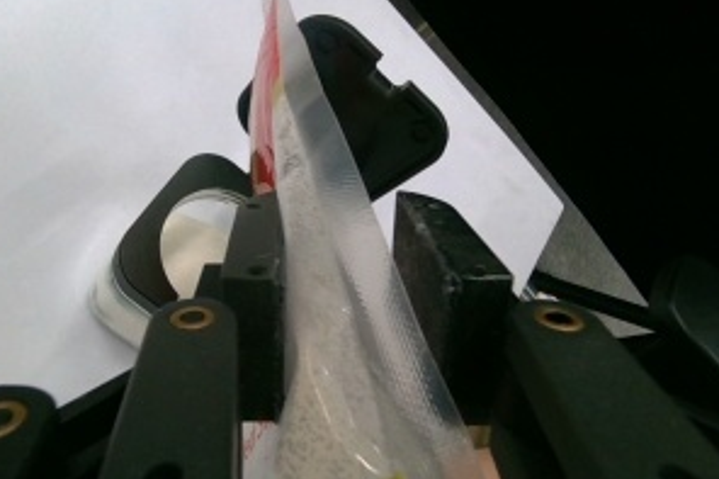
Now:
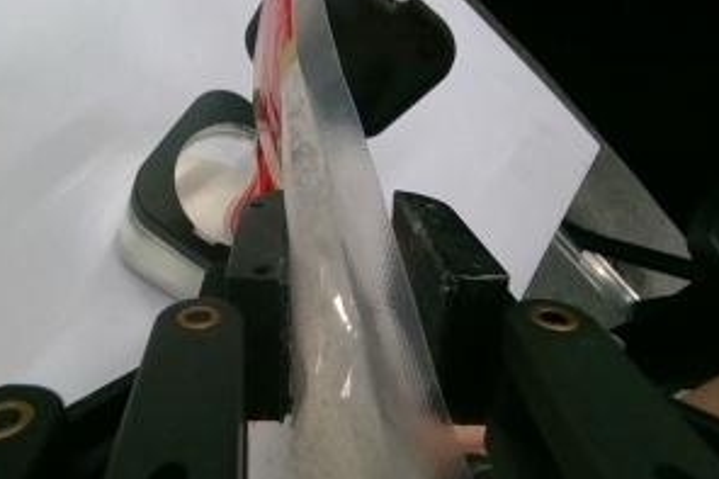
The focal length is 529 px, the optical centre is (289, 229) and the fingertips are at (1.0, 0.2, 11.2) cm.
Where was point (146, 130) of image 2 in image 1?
[127, 183]
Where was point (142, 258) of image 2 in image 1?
[117, 319]
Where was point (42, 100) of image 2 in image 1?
[21, 147]
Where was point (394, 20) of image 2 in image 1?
[390, 102]
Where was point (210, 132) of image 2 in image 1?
[199, 195]
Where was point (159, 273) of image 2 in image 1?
[134, 335]
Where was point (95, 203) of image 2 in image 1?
[70, 256]
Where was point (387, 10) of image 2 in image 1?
[384, 94]
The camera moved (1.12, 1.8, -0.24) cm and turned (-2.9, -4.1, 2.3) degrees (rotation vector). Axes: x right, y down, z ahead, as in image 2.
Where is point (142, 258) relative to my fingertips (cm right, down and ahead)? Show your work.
Match in image 1: (117, 319)
Lens distortion: small
Corrected for the turn = (117, 319) rotated by (2.9, 4.1, -2.3) degrees = (162, 296)
Disparity in y = 296 - 258 = 38 px
Pixels from centre = 296 - 229 = 67 px
Depth = (focal length * move down - pixels from centre * move ahead) / disparity = (529 * 1.8 - 67 * (-0.24)) / 38 = (952.2 - (-16.08)) / 38 = 968.28 / 38 = 25.5 cm
Right of the camera = (x - centre x) * depth / focal length = (142 - 289) * 25.5 / 529 = -7.1 cm
Down from the camera = (y - centre y) * depth / focal length = (258 - 229) * 25.5 / 529 = 1.4 cm
From the fingertips = (right, down, depth) - fingertips = (-7.1, 1.4, 25.5) - (1.0, 0.2, 11.2) = (-8.1, 1.2, 14.3) cm
Between the fingers? no
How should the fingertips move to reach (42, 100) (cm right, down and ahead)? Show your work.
Match in image 1: (21, 147)
Lens distortion: small
Corrected for the turn = (21, 147) rotated by (2.9, 4.1, -2.3) degrees = (61, 132)
Disparity in y = 132 - 100 = 32 px
Pixels from centre = 132 - 229 = -97 px
Depth = (focal length * move down - pixels from centre * move ahead) / disparity = (529 * 1.8 - (-97) * (-0.24)) / 32 = (952.2 - 23.28) / 32 = 928.92 / 32 = 29.0 cm
Right of the camera = (x - centre x) * depth / focal length = (42 - 289) * 29.0 / 529 = -13.5 cm
Down from the camera = (y - centre y) * depth / focal length = (100 - 229) * 29.0 / 529 = -7.1 cm
From the fingertips = (right, down, depth) - fingertips = (-13.5, -7.1, 29.0) - (1.0, 0.2, 11.2) = (-14.5, -7.3, 17.8) cm
Between the fingers? no
